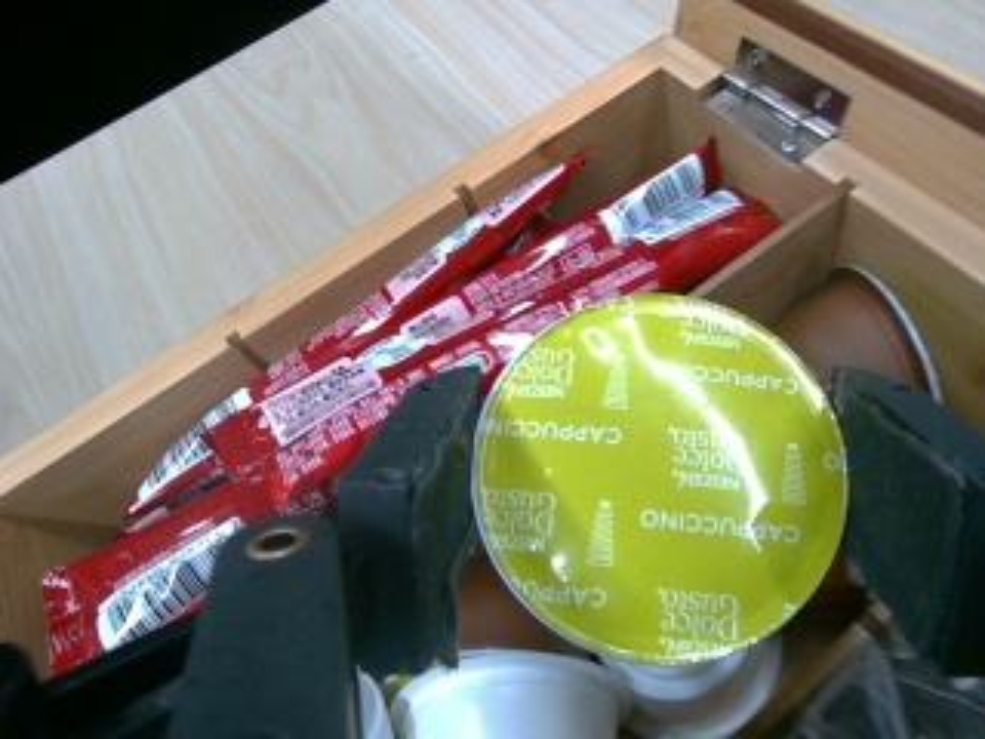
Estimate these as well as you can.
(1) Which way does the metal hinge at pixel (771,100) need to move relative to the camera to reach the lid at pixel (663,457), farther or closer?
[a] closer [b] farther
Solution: a
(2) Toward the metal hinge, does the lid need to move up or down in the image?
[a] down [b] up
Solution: b
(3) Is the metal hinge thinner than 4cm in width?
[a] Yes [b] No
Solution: a
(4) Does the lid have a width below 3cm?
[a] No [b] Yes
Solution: a
